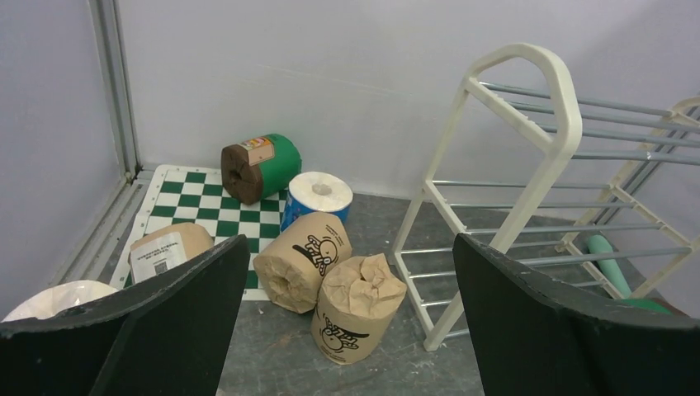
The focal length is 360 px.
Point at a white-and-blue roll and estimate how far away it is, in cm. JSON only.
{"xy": [318, 198], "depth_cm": 59.9}
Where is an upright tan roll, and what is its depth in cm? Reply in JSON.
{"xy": [355, 309], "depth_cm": 42.8}
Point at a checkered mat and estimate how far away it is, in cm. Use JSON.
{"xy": [190, 206], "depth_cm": 65.6}
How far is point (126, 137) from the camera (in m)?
0.688
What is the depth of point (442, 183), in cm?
57.1
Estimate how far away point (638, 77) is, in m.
0.762
